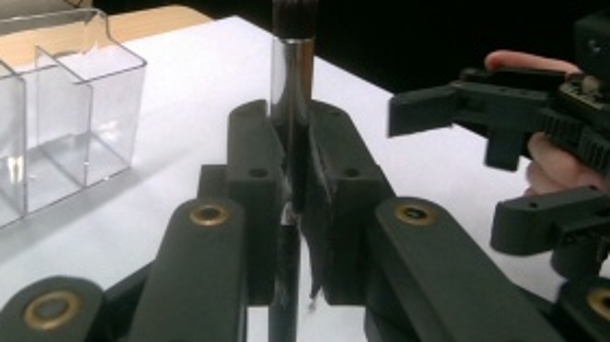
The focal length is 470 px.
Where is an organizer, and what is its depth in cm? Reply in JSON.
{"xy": [16, 135], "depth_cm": 24.2}
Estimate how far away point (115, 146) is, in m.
0.310
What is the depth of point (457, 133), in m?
0.501
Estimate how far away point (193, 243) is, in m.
0.064
